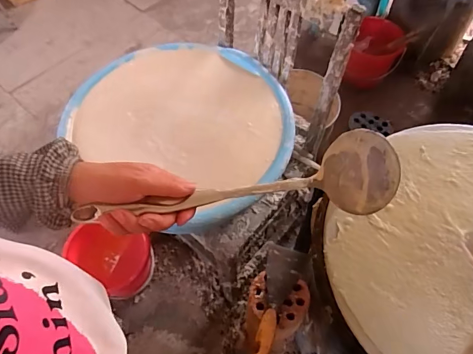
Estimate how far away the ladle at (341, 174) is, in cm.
41.6
